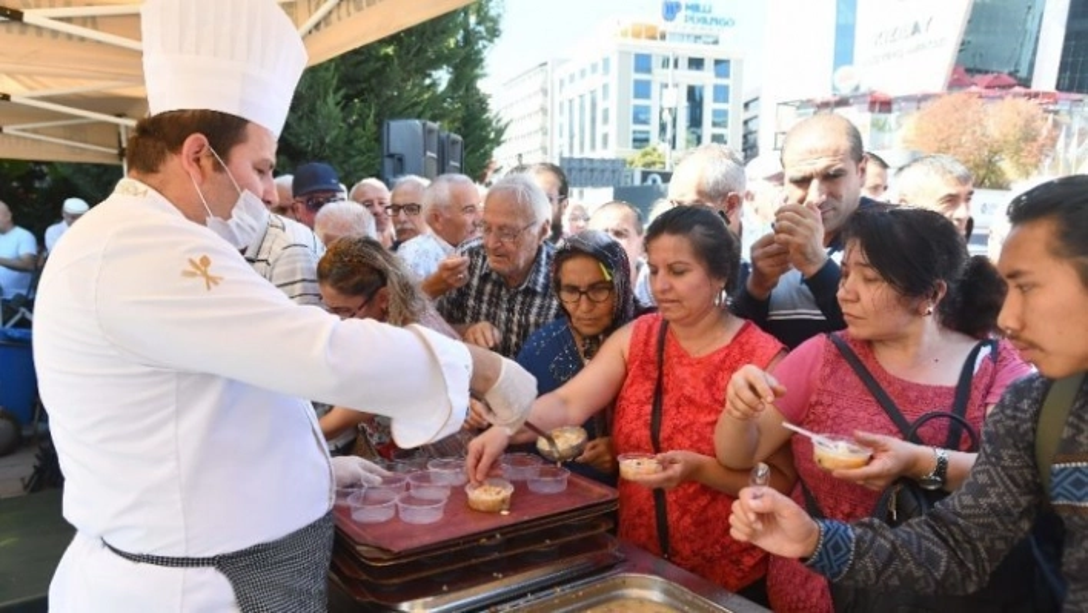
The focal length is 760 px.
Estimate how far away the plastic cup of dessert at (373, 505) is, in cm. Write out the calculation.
Endpoints: (348, 504), (396, 504)
Physical span ≈ 10.5 cm
Span in pixels = 396 - 348 = 48 px
Depth = focal length · physical span / span in pixels = 760 · 10.5 / 48 = 166.2 cm
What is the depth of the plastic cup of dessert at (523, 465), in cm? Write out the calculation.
Endpoints: (499, 460), (543, 463)
Physical span ≈ 11.0 cm
Span in pixels = √((543 - 499)² + (463 - 460)²) = 44 px
Depth = focal length · physical span / span in pixels = 760 · 11.0 / 44 = 190.0 cm
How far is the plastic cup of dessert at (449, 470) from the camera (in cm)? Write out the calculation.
Endpoints: (426, 467), (464, 467)
Physical span ≈ 9.5 cm
Span in pixels = 464 - 426 = 38 px
Depth = focal length · physical span / span in pixels = 760 · 9.5 / 38 = 190.0 cm
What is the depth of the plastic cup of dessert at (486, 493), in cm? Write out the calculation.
Endpoints: (465, 489), (514, 489)
Physical span ≈ 10.7 cm
Span in pixels = 514 - 465 = 49 px
Depth = focal length · physical span / span in pixels = 760 · 10.7 / 49 = 166.0 cm
